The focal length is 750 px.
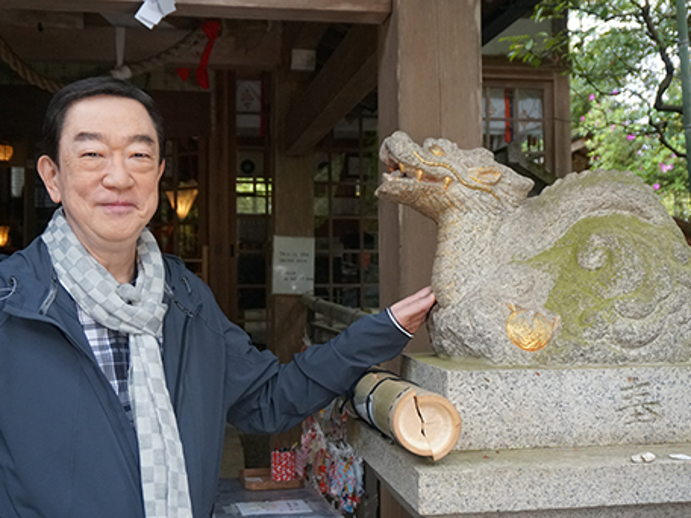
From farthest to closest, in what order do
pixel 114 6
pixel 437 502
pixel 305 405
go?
1. pixel 114 6
2. pixel 305 405
3. pixel 437 502

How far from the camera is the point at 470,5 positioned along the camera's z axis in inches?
109

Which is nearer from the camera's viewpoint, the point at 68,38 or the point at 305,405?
the point at 305,405

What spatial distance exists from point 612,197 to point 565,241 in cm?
22

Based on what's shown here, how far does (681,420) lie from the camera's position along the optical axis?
6.93 ft

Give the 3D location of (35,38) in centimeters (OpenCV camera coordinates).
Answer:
(-215, -153, 520)

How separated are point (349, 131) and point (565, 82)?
2303 mm

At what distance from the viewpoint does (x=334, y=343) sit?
7.14 ft

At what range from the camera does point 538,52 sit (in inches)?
265

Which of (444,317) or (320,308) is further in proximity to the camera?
(320,308)

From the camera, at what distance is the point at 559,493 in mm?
1854

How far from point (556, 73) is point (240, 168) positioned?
3335 millimetres

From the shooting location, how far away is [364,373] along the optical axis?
224 centimetres

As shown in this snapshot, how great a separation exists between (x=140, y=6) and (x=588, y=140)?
13101 millimetres

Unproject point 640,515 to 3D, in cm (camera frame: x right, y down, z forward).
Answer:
(76, 66, 195)

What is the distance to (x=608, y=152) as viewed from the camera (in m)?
13.5

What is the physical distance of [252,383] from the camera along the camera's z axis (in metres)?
2.16

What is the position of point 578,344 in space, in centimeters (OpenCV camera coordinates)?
(65, 24, 210)

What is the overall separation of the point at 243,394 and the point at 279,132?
4.13m

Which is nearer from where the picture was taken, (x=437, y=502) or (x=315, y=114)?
(x=437, y=502)

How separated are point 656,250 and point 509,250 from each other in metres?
0.43

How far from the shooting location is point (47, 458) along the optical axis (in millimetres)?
1645

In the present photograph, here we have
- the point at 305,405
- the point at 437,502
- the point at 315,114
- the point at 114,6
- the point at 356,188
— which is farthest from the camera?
the point at 356,188
